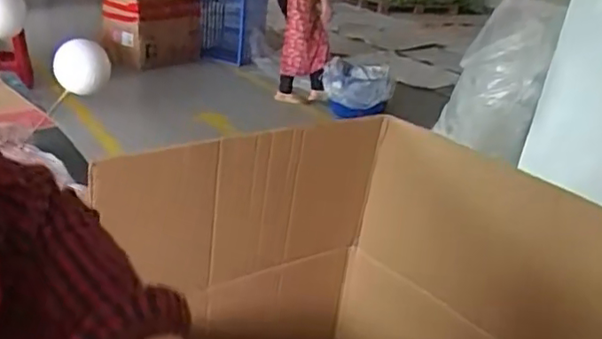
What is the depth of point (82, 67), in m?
1.184
